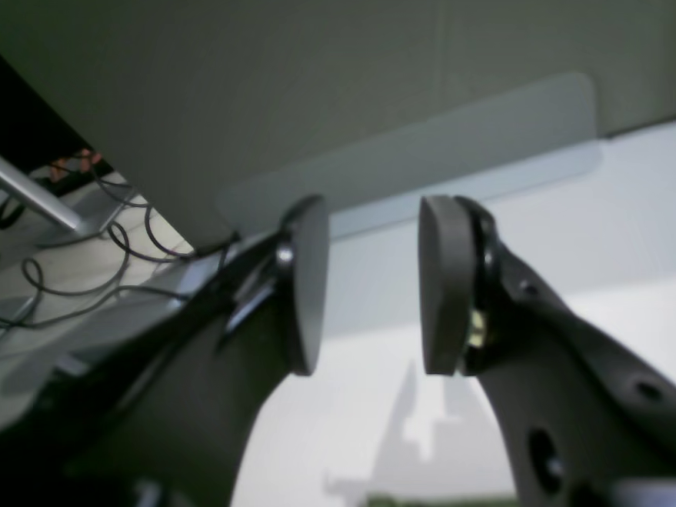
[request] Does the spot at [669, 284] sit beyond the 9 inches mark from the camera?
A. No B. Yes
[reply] B. Yes
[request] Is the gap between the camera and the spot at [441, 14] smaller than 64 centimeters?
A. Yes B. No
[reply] A. Yes
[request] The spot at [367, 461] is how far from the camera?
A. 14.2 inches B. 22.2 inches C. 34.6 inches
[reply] A. 14.2 inches
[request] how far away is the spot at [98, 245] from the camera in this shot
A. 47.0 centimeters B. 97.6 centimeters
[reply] B. 97.6 centimeters
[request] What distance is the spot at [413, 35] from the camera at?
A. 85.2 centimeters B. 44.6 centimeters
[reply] B. 44.6 centimeters
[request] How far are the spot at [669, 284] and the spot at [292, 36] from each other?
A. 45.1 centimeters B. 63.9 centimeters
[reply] A. 45.1 centimeters
